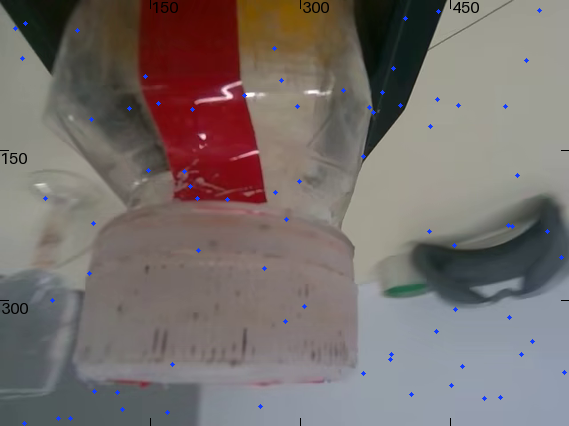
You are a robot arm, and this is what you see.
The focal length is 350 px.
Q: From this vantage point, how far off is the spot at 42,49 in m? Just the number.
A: 0.063
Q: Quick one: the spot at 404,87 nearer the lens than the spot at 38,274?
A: yes
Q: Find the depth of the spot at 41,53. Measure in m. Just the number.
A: 0.063
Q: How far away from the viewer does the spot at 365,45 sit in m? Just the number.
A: 0.061
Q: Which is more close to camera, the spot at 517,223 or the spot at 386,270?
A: spot at 517,223
